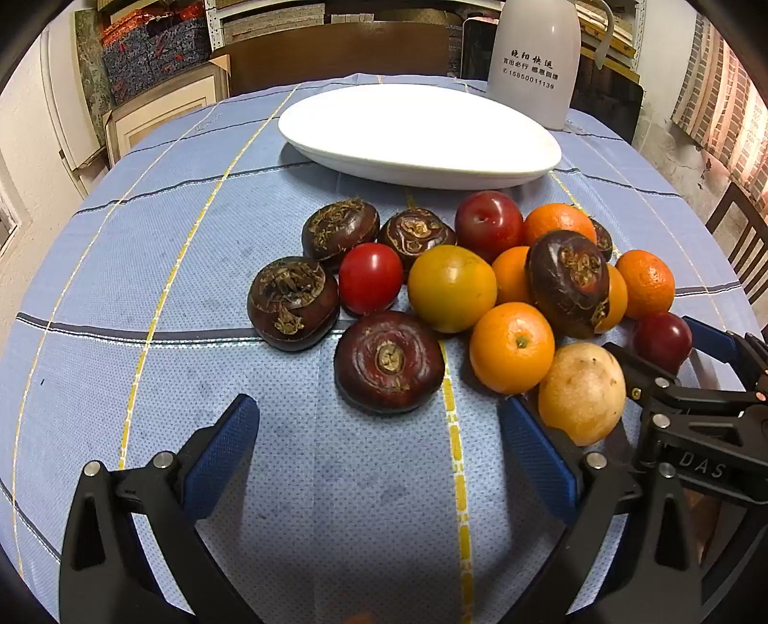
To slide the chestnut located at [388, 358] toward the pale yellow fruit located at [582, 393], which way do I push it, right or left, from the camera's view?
right
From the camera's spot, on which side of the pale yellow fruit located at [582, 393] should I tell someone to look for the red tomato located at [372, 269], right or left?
left
